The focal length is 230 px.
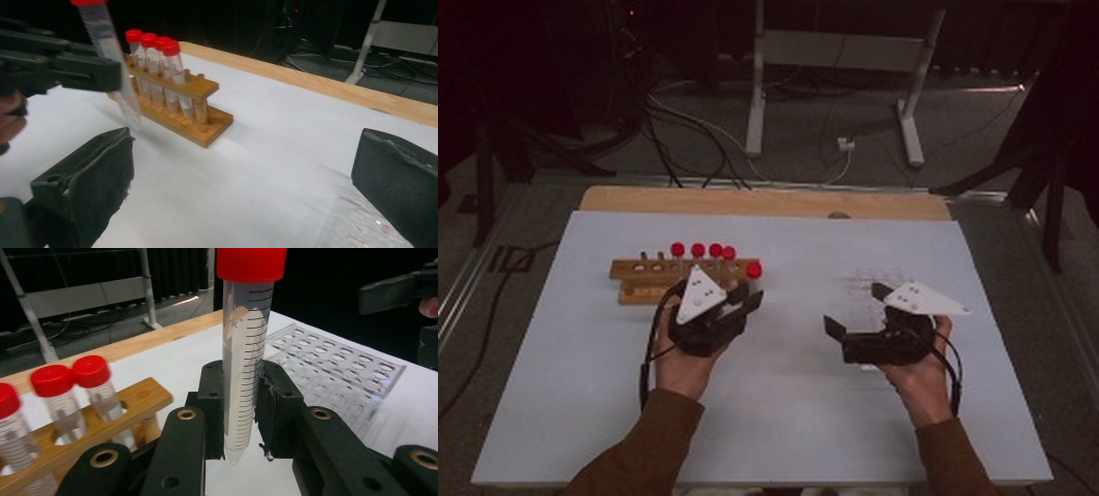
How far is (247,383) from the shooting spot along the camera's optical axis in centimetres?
8.2

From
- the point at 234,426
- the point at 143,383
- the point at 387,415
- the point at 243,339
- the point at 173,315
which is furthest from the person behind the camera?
the point at 173,315

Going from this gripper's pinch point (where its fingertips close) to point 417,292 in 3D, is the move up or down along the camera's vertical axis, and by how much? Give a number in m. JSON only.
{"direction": "up", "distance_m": 0.075}

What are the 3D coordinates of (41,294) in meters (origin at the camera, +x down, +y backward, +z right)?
(-0.462, -1.311, -1.044)

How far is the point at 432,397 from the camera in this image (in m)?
0.33

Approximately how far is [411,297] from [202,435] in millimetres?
235

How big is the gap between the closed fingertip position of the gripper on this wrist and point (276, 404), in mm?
41

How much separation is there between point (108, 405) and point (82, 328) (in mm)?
1934

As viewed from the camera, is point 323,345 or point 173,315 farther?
point 173,315

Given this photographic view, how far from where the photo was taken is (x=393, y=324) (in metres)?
0.77

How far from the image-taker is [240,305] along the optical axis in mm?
66

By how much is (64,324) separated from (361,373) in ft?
6.90

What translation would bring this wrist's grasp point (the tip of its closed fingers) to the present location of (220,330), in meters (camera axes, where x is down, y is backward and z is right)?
(-0.098, -0.368, -0.006)

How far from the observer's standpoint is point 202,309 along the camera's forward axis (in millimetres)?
2178

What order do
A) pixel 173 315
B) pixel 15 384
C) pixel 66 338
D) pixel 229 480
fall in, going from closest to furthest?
pixel 229 480 → pixel 15 384 → pixel 66 338 → pixel 173 315

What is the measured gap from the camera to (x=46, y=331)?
1680 mm

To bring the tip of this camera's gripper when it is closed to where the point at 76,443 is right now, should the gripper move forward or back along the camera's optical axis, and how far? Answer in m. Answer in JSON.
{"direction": "forward", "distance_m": 0.034}

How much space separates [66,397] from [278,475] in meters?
0.20

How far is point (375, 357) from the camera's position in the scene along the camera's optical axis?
0.924 ft

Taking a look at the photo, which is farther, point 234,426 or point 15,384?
point 15,384

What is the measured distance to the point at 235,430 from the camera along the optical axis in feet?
0.32

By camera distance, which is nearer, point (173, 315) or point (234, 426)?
point (234, 426)

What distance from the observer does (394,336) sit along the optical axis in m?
0.78

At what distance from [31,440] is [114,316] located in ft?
6.80

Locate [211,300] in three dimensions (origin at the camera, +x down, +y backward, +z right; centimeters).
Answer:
(-77.1, -239.4, -8.3)

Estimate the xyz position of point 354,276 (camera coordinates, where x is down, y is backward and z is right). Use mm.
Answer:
(-357, -826, 504)

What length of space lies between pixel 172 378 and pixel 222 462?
6.19 inches
